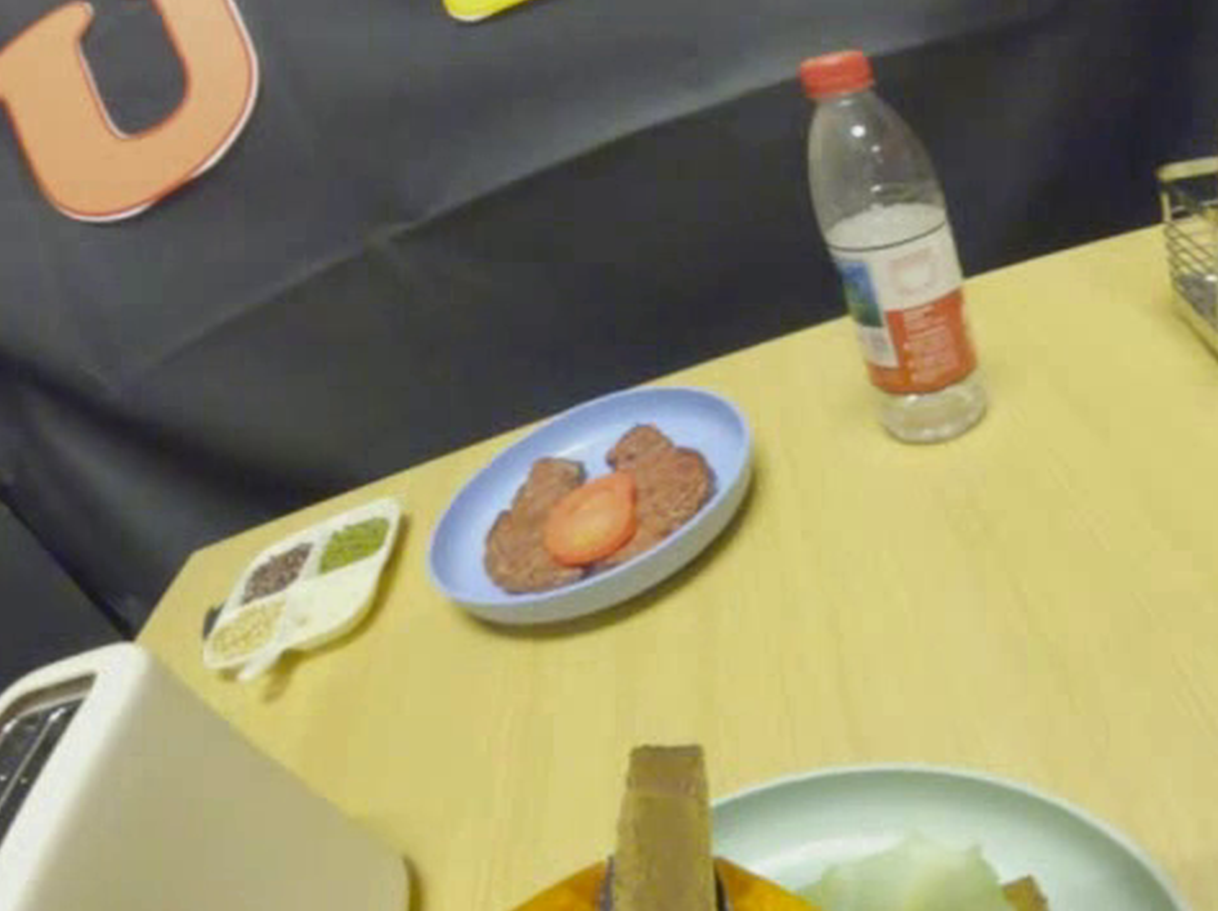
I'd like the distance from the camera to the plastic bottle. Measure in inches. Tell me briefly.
14.5in.
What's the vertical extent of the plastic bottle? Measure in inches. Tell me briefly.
I'd say 9.2in.
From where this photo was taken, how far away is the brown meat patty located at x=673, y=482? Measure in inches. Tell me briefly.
It's roughly 18.9in from the lens.
